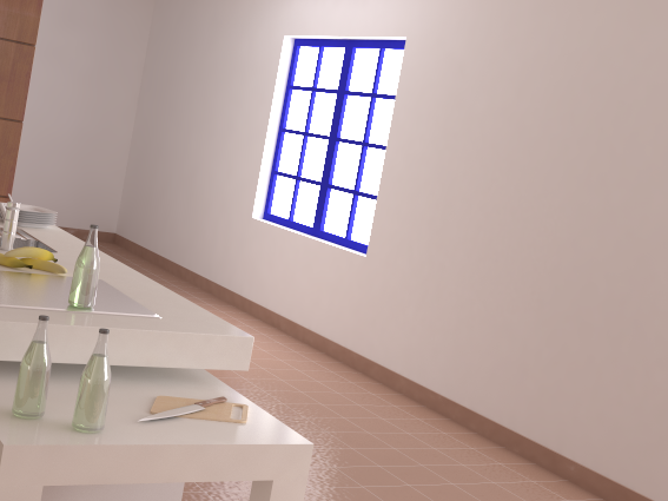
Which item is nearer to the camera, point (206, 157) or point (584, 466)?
point (584, 466)

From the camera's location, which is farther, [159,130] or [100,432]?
[159,130]

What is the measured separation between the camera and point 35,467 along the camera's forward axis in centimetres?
225

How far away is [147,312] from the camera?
3.05 metres

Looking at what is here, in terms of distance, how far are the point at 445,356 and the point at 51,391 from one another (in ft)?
11.6

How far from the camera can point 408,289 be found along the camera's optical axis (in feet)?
20.7

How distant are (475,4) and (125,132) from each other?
551cm

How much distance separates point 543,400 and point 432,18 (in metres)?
2.52

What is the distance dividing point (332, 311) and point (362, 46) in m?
1.86

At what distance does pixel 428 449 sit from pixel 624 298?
121 centimetres

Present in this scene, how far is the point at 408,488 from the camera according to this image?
447 cm

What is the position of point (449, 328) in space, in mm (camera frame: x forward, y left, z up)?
(5927, -658, -442)

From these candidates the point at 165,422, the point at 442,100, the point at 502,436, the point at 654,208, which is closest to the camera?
the point at 165,422

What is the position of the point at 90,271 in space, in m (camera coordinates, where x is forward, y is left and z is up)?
(2.94, 0.67, -0.06)

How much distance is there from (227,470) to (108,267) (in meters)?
1.52

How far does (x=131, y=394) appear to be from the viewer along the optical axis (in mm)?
2759

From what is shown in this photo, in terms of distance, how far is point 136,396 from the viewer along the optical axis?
2.74m

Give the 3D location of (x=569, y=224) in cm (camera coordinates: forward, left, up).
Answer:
(517, -118, 13)

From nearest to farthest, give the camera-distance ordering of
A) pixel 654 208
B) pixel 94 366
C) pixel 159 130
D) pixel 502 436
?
pixel 94 366 < pixel 654 208 < pixel 502 436 < pixel 159 130

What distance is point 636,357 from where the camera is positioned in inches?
186

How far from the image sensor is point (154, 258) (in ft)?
32.2

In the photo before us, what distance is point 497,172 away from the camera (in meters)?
5.70

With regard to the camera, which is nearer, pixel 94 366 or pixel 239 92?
pixel 94 366
